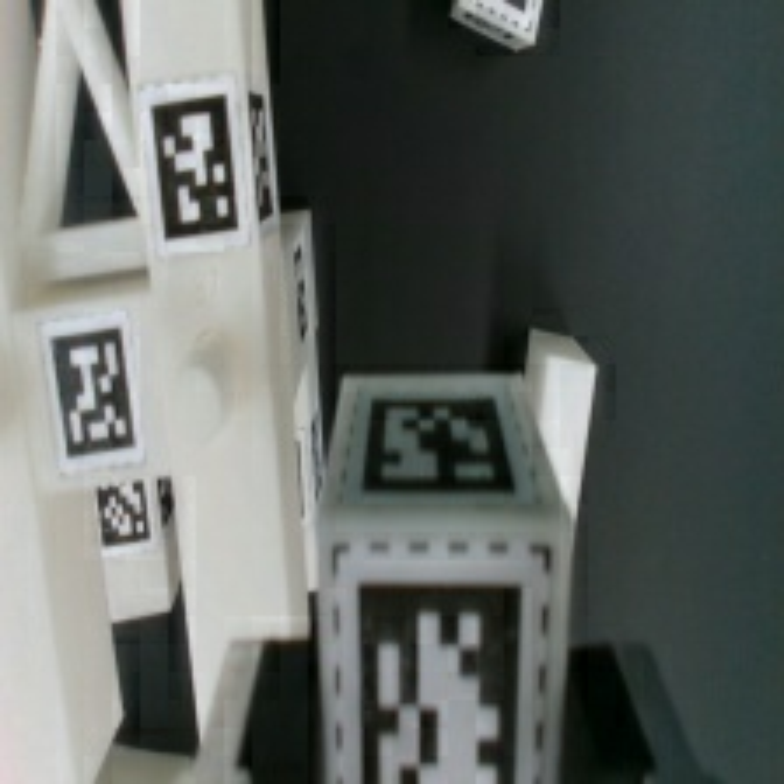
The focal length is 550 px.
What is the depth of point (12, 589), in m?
0.163
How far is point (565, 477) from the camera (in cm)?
23.9
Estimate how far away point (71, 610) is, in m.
0.176
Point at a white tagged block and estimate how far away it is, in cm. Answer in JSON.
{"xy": [558, 386], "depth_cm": 23.3}
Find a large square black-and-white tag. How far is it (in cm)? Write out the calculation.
Pixel: (92, 362)
Endpoints: (50, 398), (136, 388)
Apparent size = √((136 − 50)² + (398 − 388)²) = 87 px
Real size ≈ 2.5 cm
Distance from the camera = focal length × real size ÷ apparent size = 550 × 2.5 ÷ 87 = 15.8 cm
